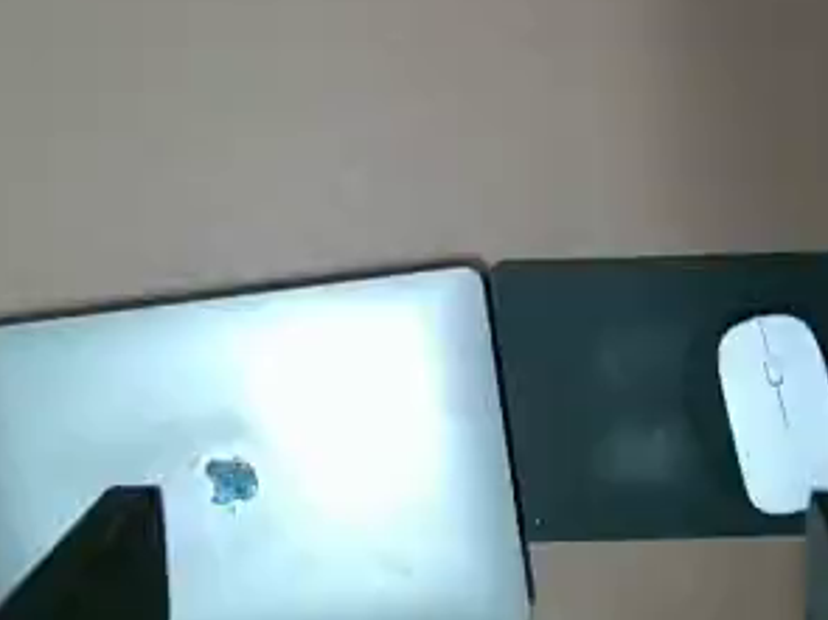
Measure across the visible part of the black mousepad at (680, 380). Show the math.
True size ≈ 16.0 cm
Edge pixels: (677, 259), (685, 537)
Size in the image = sqrt((685 - 677)^2 + (537 - 259)^2) = 278 px
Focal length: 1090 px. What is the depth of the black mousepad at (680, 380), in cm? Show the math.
Depth = focal length * true size / size in the image = 1090 * 16.0 / 278 = 62.7 cm
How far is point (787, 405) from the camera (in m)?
0.59
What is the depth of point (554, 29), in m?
0.59
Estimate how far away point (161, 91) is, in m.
0.59
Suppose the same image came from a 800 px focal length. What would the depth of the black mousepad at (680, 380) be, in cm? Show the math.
Depth = focal length * true size / size in the image = 800 * 16.0 / 278 = 46.0 cm
